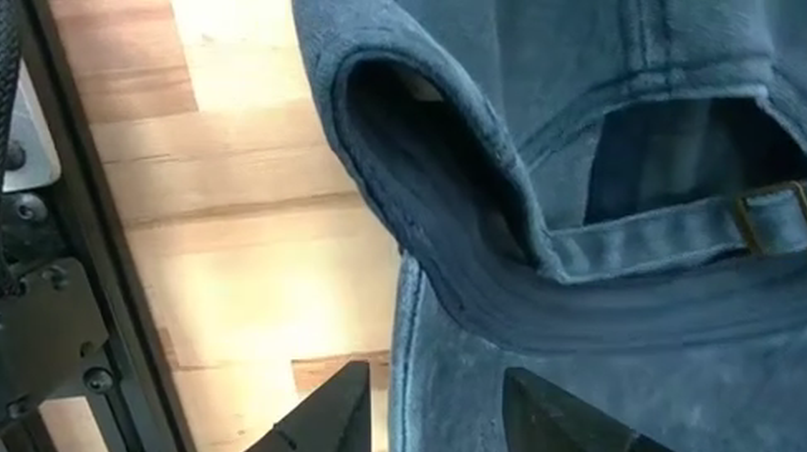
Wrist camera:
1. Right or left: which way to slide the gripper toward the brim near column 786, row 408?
Right.
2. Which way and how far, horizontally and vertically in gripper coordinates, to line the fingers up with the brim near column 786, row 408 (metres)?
0.118 m to the right, 0.039 m down.
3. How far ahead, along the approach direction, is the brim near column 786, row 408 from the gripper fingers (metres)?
0.055 m.
